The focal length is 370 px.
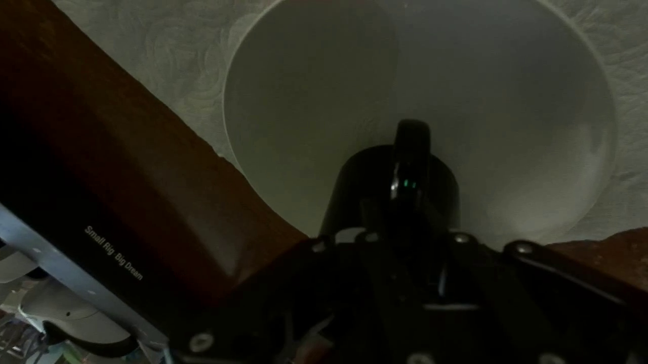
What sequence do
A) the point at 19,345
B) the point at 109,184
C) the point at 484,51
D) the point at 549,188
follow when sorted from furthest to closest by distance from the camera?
the point at 19,345, the point at 109,184, the point at 549,188, the point at 484,51

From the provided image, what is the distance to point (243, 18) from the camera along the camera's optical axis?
212mm

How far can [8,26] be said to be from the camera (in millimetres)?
270

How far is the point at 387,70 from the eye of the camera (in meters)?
0.202

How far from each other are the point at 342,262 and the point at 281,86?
0.429 feet

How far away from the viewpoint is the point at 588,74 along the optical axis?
0.159 m

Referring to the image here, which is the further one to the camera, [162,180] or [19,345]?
[19,345]

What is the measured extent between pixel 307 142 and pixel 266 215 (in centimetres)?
12.2

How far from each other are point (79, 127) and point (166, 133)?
0.095 meters

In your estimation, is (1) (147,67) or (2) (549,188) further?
(1) (147,67)

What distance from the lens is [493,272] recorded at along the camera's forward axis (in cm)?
10.0

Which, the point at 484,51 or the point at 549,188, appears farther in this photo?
the point at 549,188

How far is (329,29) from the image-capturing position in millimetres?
187

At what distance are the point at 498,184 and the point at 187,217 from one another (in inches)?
11.99

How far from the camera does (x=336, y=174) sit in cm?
26.9

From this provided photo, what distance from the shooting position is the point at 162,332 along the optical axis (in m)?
0.499

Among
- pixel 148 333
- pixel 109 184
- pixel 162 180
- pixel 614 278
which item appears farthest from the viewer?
pixel 148 333

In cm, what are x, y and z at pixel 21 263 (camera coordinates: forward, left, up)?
(44.1, 36.2, -9.6)

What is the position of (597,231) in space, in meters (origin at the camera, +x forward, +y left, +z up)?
(0.250, -0.182, -0.033)

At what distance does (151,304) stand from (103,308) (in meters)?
0.076

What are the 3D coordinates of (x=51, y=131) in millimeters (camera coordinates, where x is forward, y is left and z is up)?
(353, 261, 49)

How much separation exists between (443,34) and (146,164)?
28.4 cm

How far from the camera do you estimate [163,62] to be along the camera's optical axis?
9.84 inches
